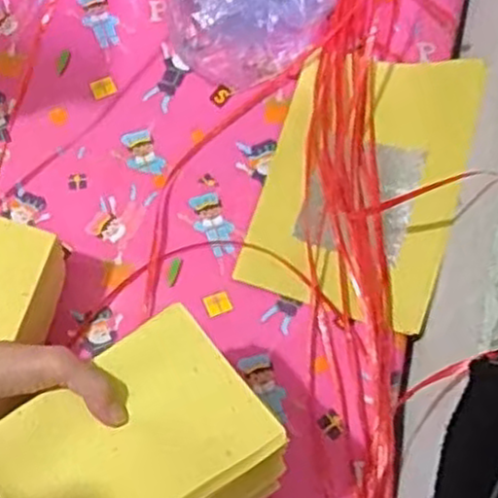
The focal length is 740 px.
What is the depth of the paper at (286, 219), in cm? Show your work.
Endpoints: (477, 58), (393, 329)
Physical size ~ 23.8 cm
Size in the image = sqrt((477 - 393)**2 + (329 - 58)**2) = 284 px
Distance = focal length * physical size / size in the image = 740 * 23.8 / 284 = 62.0 cm
